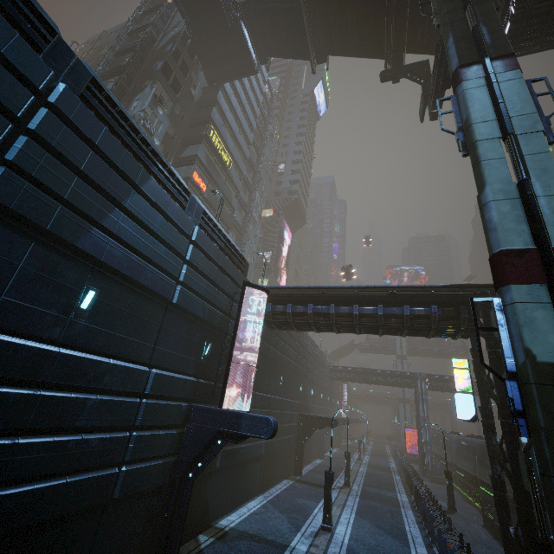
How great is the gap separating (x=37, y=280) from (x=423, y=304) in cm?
1608

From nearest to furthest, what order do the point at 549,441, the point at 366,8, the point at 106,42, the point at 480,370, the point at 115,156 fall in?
the point at 549,441, the point at 115,156, the point at 480,370, the point at 366,8, the point at 106,42

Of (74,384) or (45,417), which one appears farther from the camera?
(74,384)

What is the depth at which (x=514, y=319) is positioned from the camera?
23.6 ft

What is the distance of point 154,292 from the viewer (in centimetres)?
955

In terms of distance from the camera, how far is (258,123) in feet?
153

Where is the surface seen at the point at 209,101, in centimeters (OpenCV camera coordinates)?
(-793, -2045, 3231)

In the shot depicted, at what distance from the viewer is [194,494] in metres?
11.7

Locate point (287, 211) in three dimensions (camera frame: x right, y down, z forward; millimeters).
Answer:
(2318, -14001, 59344)

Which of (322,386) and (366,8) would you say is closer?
(366,8)

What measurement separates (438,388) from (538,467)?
124 ft

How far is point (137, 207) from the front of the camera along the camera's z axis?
8891 millimetres

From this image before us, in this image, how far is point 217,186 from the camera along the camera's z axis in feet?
105

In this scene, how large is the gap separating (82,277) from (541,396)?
11.6 metres

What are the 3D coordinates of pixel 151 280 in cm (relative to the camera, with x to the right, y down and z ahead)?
(-427, 13, 938)

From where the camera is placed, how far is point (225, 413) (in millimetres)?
10586

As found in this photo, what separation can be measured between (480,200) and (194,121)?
3153cm

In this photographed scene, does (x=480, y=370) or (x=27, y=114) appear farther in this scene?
(x=480, y=370)

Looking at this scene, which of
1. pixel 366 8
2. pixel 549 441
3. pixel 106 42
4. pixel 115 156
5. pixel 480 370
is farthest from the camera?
pixel 106 42

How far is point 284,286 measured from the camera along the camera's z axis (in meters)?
17.2

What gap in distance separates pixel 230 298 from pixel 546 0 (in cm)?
2473

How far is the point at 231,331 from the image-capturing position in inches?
571

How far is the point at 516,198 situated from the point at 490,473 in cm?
2508
